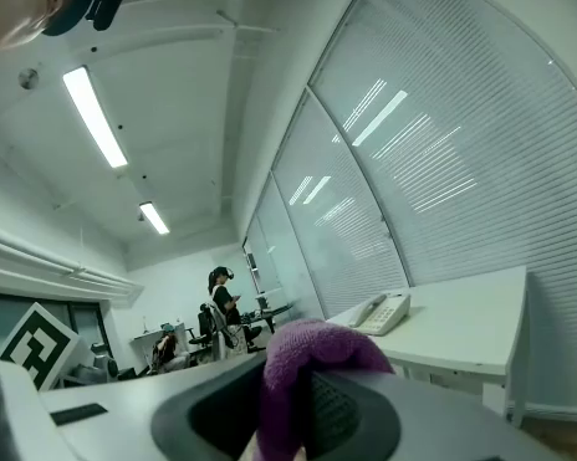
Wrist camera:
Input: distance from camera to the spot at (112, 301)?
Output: about 9.4 feet
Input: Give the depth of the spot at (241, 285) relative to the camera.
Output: about 15.3 feet
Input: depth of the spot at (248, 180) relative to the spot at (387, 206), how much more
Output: about 7.1 feet
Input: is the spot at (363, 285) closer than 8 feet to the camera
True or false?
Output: true
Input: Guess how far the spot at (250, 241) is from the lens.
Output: about 13.5 feet
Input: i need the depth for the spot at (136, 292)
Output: about 12.3 feet
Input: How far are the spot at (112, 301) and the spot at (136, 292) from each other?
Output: about 2.9 feet
